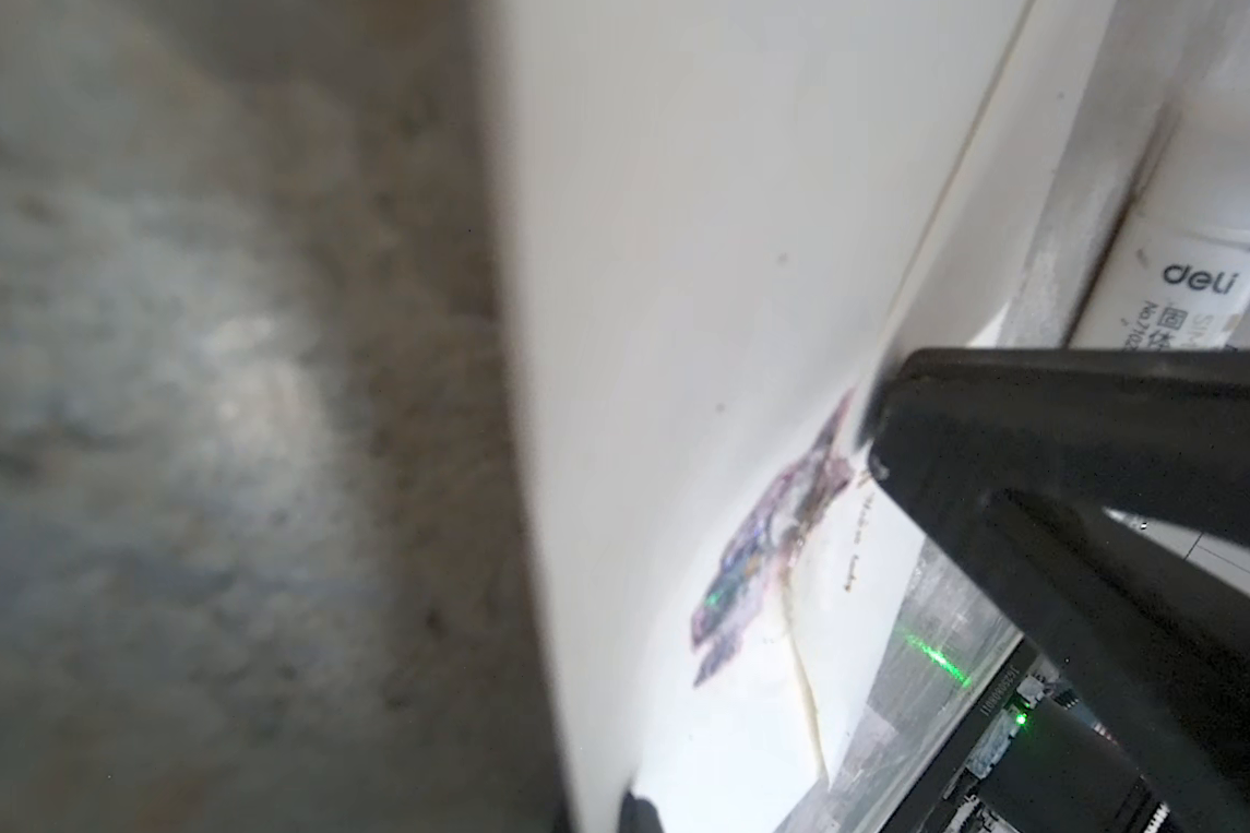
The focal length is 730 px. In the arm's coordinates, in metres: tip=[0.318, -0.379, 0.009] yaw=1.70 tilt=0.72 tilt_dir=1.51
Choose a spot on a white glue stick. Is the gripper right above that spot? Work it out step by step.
White glue stick: pixel (1202, 236)
Going straight down, the gripper lands at: (573, 815)
Offset right in the picture ~ 0.149 m
Offset up in the picture ~ 0.041 m
Picture right, in the arm's axes = (cos(yaw), sin(yaw)) = (cos(1.70), sin(1.70)) = (-0.129, 0.992)
Picture up, in the arm's axes = (-sin(yaw), cos(yaw)) = (-0.992, -0.129)
Move = offset right * picture right + offset up * picture up = 0.149 * (-0.129, 0.992) + 0.041 * (-0.992, -0.129) = (-0.060, 0.143) m
Target = tip + move = (0.318, -0.379) + (-0.060, 0.143) = (0.258, -0.236) m
Distance to move = sqrt((-0.060)**2 + 0.143**2) = 0.155 m
Lined up (within 0.02 m)? 0.155 >= 0.02, so no
